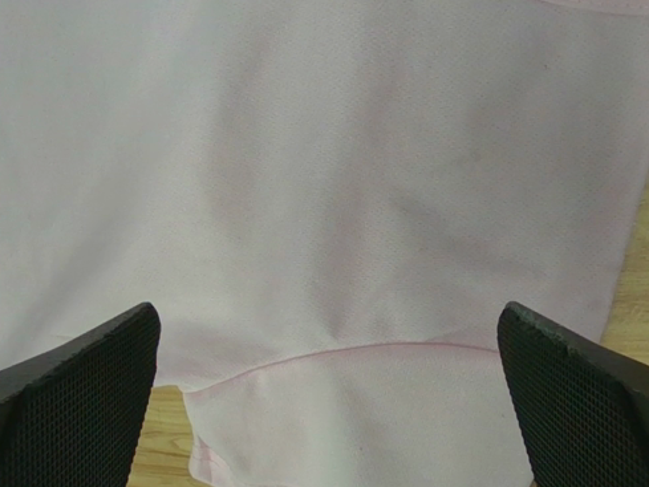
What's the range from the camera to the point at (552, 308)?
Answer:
About 21.8 centimeters
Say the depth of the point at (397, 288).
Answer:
About 23.8 centimeters
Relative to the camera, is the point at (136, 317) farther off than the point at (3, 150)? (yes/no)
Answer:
No
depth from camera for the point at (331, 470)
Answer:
About 26.9 centimeters
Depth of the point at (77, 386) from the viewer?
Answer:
About 10.2 centimeters
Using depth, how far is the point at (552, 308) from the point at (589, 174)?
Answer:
About 5.3 centimeters
